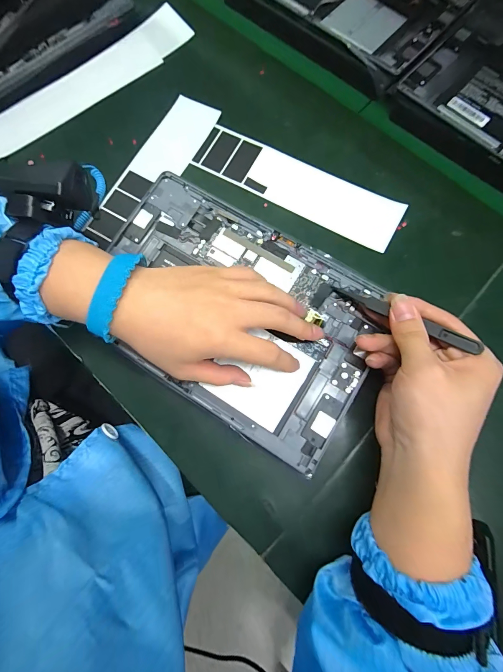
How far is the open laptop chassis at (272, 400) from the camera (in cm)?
26.9
